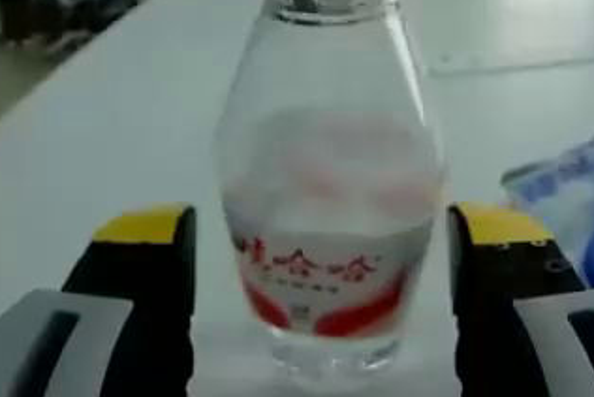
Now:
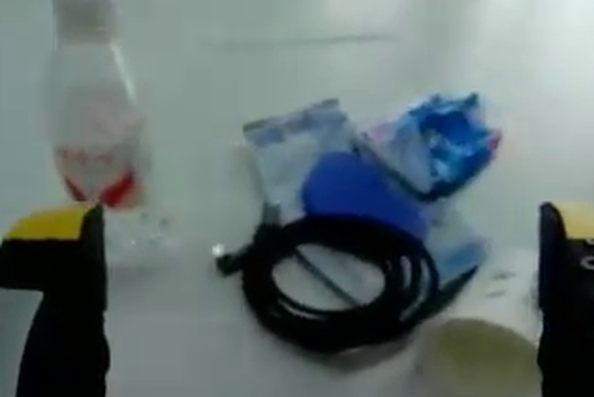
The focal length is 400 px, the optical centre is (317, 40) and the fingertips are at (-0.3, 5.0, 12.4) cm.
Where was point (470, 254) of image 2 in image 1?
out of view
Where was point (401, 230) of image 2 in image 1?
out of view
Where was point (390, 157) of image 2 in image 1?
out of view
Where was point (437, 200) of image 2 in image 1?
out of view
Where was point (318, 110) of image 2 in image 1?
[590, 149]
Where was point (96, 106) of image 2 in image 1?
[309, 148]
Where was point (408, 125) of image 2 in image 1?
out of view
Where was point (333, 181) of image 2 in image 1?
out of view
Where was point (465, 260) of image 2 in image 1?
out of view
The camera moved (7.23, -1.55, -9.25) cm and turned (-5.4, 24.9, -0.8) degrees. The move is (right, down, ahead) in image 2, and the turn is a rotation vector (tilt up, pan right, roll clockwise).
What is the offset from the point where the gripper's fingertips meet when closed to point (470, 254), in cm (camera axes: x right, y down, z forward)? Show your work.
Same point in image 1: out of view, so can't triangulate
Depth ≈ 23.8 cm
Right of the camera ≈ 10.8 cm
Down from the camera ≈ 15.1 cm
From the fingertips = (right, down, depth) − fingertips = (10.8, 15.1, 23.8) − (-0.3, 5.0, 12.4) = (11.1, 10.1, 11.4) cm
Would closing now pinch that exact spot? no
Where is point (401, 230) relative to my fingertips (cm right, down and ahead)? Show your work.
Same point in image 1: out of view, so can't triangulate
Depth ≈ 24.4 cm
Right of the camera ≈ 5.6 cm
Down from the camera ≈ 12.8 cm
From the fingertips = (right, down, depth) − fingertips = (5.6, 12.8, 24.4) − (-0.3, 5.0, 12.4) = (5.9, 7.8, 12.0) cm
Would closing now pinch that exact spot? no
